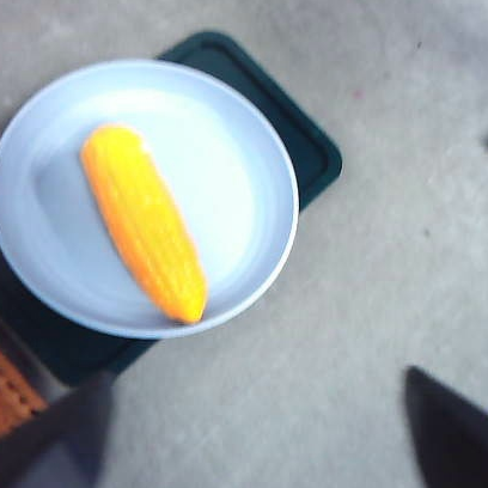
Input: Which way must the camera pan, left or right, for the corn to leave the frame without ever passing the middle?
Output: right
Input: If the corn were slid straight up to the top edge of the photo, would it still be in the right half?
Output: no
